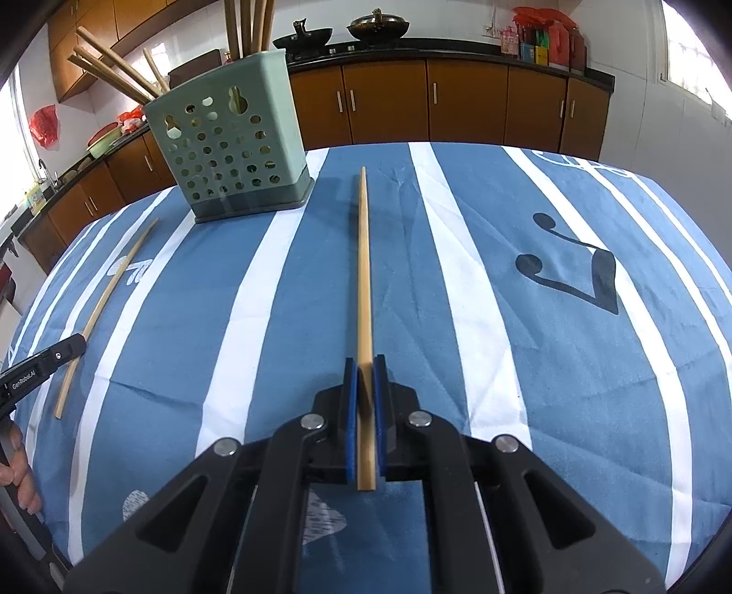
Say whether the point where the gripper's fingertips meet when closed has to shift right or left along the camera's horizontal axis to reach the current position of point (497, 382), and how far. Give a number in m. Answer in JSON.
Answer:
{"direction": "right", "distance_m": 0.061}

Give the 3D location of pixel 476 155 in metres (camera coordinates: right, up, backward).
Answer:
(0.135, 0.172, -0.289)

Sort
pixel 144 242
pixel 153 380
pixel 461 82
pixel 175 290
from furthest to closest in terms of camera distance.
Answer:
pixel 461 82 > pixel 144 242 > pixel 175 290 > pixel 153 380

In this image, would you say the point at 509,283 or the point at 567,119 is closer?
the point at 509,283

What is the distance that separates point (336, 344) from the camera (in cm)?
14.2

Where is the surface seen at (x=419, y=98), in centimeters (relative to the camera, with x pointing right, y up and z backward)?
(25.2, 91.5, -103.8)

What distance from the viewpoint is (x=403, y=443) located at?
0.221 feet

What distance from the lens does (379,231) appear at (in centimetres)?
20.0

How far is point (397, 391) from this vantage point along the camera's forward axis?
3.65 inches

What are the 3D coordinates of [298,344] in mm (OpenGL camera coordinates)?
(-35, -25, -144)

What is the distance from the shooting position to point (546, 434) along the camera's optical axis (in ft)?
0.316

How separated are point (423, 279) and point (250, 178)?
0.563 feet

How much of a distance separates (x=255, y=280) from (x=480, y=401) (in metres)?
0.156

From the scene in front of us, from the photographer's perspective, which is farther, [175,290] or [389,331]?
[175,290]

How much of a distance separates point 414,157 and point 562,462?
1.018 ft

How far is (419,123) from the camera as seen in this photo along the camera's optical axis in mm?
1139

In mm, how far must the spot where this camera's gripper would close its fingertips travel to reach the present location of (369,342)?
16

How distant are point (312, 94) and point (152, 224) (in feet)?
3.608

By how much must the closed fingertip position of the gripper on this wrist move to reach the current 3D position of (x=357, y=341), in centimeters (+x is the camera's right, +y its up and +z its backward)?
(-0.5, 1.4, -1.3)

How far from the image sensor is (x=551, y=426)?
0.322ft

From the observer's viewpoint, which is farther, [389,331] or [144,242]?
[144,242]

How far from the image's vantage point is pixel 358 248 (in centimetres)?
18.4

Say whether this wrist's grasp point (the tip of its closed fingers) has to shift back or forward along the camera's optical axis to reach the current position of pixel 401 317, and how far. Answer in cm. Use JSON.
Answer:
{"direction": "forward", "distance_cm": 2.0}

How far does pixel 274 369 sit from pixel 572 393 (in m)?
0.153

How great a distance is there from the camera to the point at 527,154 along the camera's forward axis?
298mm

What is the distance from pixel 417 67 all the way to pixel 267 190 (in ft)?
3.937

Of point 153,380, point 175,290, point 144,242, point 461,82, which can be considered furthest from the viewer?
point 461,82
